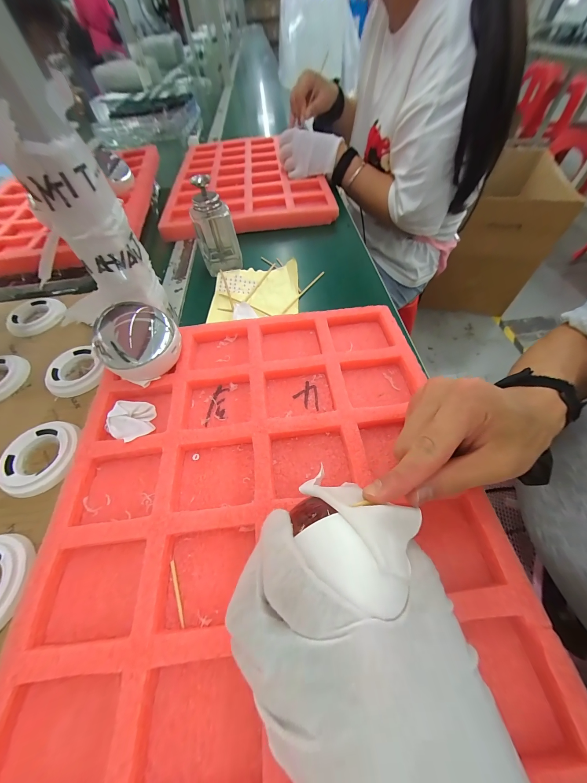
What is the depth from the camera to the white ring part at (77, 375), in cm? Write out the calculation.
Opposite edges: (46, 388), (98, 358)
Real size across the view ≈ 7.0 cm
Size in the image = √((98 - 46)² + (388 - 358)²) = 60 px
Focal length ≈ 260 px
Depth = focal length · real size / size in the image = 260 · 7.0 / 60 = 30.3 cm
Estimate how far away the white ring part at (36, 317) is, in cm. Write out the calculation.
Opposite edges: (8, 331), (64, 303)
Real size across the view ≈ 8.7 cm
Size in the image = √((64 - 8)² + (331 - 303)²) = 63 px
Depth = focal length · real size / size in the image = 260 · 8.7 / 63 = 35.9 cm
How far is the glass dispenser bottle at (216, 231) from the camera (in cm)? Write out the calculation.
Opposite edges: (198, 174), (226, 270)
Real size across the view ≈ 15.1 cm
Size in the image = √((226 - 198)² + (270 - 174)²) = 100 px
Depth = focal length · real size / size in the image = 260 · 15.1 / 100 = 39.3 cm
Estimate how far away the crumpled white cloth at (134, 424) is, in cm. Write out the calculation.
Opposite edges: (104, 426), (155, 426)
Real size across the view ≈ 4.8 cm
Size in the image = 155 - 104 = 51 px
Depth = focal length · real size / size in the image = 260 · 4.8 / 51 = 24.5 cm
